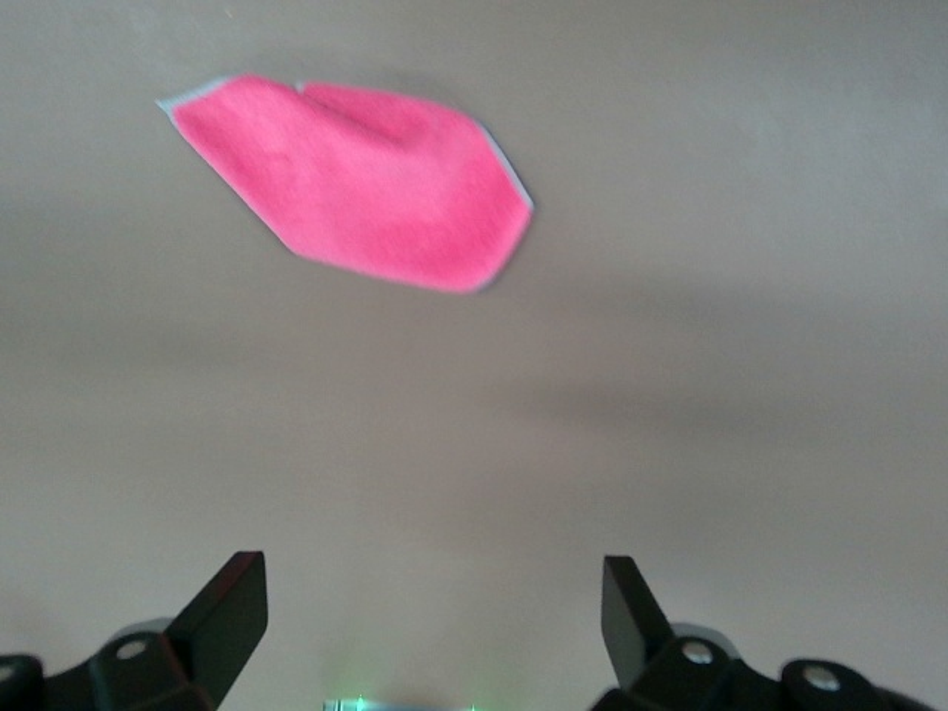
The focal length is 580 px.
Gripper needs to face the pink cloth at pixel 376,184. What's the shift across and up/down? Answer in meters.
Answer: Left 0.068 m / up 0.164 m.
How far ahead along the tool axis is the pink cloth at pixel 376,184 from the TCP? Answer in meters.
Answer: Approximately 0.320 m.
